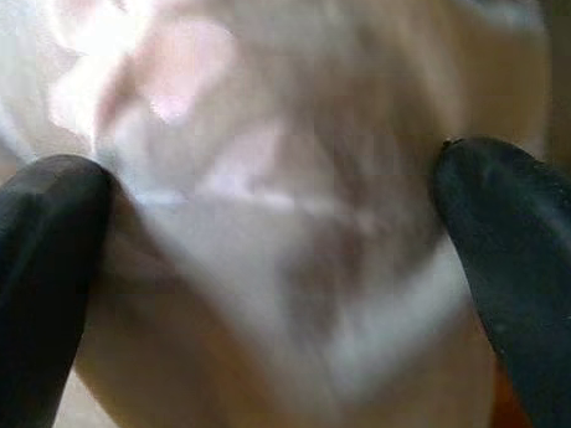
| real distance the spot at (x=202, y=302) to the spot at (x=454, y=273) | 5 centimetres. |
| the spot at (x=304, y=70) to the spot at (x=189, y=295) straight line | 4 centimetres. |
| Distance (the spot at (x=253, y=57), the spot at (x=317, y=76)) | 1 centimetre. |
